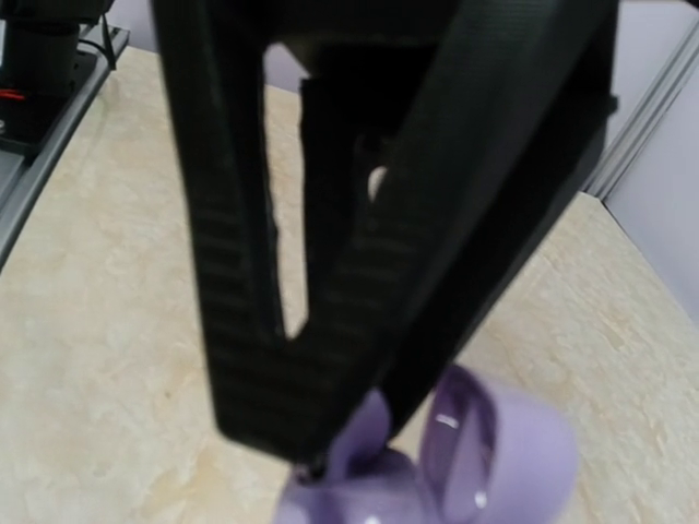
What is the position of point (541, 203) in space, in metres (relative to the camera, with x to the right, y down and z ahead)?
(0.035, -0.011, 0.097)

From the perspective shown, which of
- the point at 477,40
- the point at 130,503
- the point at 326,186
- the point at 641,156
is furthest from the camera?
the point at 641,156

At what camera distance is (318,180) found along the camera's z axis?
0.117 meters

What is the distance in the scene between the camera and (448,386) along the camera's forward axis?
0.088m

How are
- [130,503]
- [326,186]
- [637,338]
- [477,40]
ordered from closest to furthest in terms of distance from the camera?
1. [477,40]
2. [326,186]
3. [130,503]
4. [637,338]

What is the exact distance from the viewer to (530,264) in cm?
55.6

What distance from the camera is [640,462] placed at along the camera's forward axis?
0.382 m

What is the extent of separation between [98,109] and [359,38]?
463mm

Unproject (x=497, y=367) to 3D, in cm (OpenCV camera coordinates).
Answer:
(11.5, 7.9, 40.6)

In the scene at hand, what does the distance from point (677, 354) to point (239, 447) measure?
0.490 metres

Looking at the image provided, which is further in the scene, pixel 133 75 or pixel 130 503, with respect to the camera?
pixel 133 75

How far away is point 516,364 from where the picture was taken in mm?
417

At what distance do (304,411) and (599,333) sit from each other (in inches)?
20.00

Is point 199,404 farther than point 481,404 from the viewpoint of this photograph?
Yes

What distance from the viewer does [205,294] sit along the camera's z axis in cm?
7.1

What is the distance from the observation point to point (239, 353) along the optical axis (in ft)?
0.225

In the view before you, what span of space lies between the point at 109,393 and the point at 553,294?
1.370 feet

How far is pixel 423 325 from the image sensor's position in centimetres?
9.8

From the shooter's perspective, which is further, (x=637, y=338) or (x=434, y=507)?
(x=637, y=338)

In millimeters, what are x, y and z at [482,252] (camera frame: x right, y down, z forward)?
(25, -2, 98)

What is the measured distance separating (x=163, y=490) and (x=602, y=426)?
12.84 inches

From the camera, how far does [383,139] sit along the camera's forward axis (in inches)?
4.53

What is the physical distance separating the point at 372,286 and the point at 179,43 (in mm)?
42
